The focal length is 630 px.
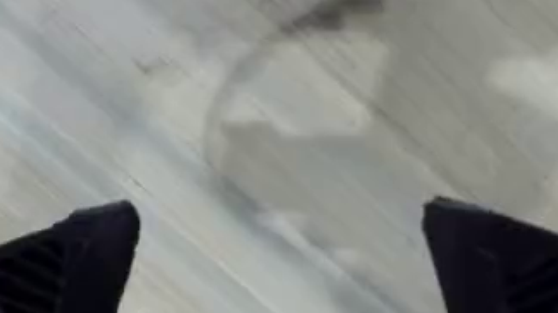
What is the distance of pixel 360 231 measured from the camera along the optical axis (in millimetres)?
409

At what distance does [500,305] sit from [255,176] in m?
0.29

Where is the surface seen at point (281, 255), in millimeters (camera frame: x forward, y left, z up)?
(418, -2, -66)

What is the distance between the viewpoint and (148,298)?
1.428ft

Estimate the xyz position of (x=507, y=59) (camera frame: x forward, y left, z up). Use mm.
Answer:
(374, -134, 57)

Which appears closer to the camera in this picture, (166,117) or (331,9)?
(331,9)

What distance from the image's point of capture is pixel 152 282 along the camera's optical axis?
432 mm

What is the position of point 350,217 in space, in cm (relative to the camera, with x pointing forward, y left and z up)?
(40.7, -4.6, -4.0)

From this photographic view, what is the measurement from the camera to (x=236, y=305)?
0.43 meters

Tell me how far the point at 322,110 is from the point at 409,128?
5.4 cm

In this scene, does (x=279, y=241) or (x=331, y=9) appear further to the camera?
(x=279, y=241)

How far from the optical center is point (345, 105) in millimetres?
390

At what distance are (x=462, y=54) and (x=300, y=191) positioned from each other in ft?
0.43

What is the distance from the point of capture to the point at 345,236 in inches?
16.17

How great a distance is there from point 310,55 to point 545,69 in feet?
0.45

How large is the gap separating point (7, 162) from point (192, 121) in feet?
0.42

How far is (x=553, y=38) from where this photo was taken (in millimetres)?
369

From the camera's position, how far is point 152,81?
0.40m

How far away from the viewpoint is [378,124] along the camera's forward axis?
0.39 m

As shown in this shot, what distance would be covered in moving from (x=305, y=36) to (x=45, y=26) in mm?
162

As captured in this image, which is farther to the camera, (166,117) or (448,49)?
(166,117)
